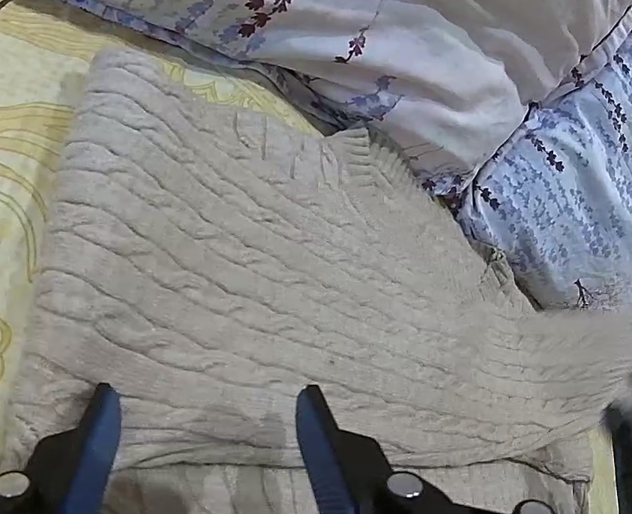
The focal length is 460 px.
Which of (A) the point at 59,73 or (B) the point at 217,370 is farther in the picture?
(A) the point at 59,73

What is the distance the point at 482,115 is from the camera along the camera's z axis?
28.9 centimetres

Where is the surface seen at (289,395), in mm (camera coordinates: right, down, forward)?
(-8, 48, 157)

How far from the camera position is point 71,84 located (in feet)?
0.529

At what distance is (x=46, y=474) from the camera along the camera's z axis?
0.068 m

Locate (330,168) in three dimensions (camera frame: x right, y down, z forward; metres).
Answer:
(0.009, -0.048, 0.247)

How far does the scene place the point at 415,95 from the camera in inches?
10.29

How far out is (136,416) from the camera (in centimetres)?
11.4

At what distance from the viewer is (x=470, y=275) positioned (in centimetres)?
33.8

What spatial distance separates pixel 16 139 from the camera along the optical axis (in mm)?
132

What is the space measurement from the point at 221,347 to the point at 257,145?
101 millimetres

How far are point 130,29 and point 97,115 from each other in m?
0.096

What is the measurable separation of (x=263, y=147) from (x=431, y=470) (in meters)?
0.177

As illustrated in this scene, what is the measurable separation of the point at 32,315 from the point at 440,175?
289 mm

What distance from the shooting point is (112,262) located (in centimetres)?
12.6

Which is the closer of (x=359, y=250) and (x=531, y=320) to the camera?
(x=359, y=250)

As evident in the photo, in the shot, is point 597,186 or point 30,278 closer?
point 30,278
